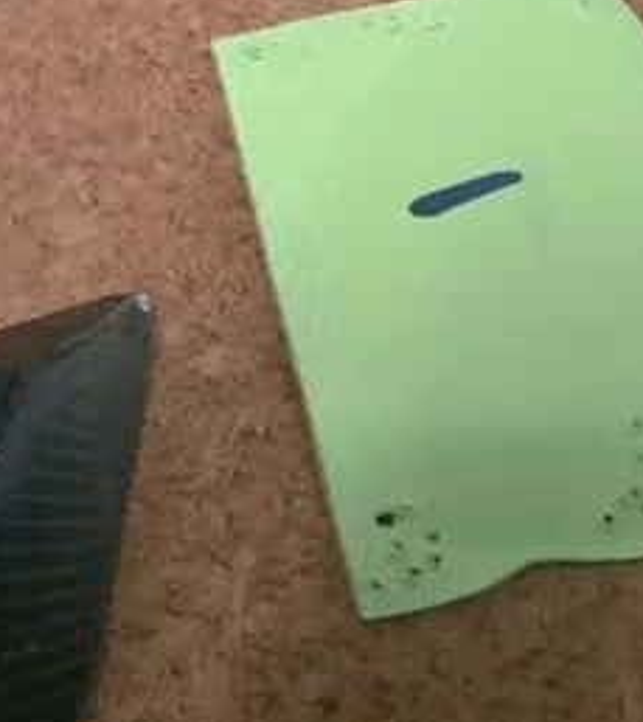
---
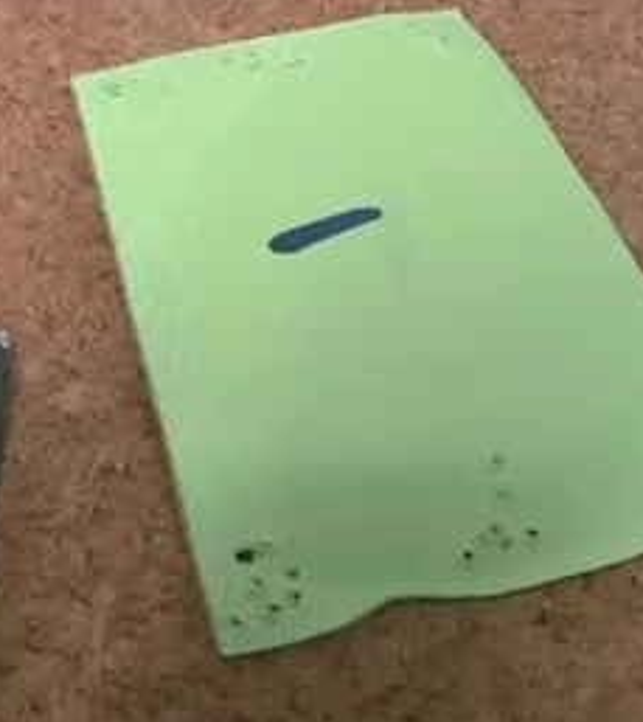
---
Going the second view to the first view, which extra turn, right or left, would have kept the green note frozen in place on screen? Right
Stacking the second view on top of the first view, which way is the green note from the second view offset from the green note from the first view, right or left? Left
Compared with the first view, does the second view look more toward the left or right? Right
